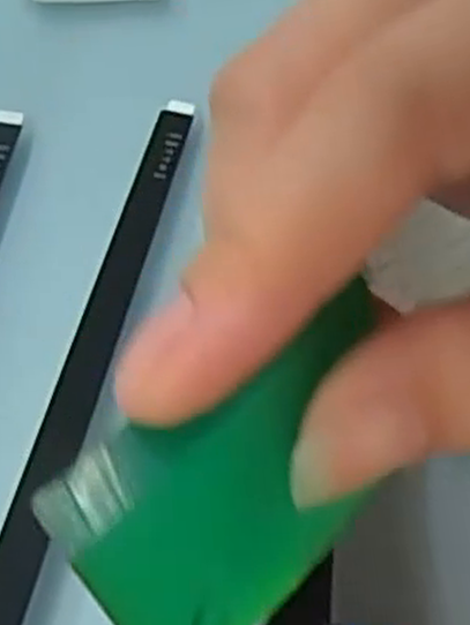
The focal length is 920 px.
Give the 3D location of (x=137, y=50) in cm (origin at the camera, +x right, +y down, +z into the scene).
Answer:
(-3.2, -8.6, 29.4)

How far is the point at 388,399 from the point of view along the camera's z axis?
0.12 meters

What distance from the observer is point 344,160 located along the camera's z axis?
0.11 m

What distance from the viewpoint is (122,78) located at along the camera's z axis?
284mm

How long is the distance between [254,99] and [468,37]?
0.089 feet

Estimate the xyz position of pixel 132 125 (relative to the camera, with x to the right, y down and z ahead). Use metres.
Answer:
(-0.031, -0.057, 0.276)

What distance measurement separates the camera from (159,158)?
0.881 feet

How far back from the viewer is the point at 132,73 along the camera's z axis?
0.29 meters

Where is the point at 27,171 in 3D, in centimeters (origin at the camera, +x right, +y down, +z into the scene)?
(-6.1, -4.1, 26.3)

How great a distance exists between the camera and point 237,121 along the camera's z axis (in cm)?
12.1

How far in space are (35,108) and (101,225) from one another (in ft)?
0.17

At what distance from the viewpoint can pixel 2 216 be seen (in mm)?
253

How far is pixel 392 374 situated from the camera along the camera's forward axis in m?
0.12

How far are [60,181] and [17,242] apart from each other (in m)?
0.03

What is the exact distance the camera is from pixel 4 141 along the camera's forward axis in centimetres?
26.7
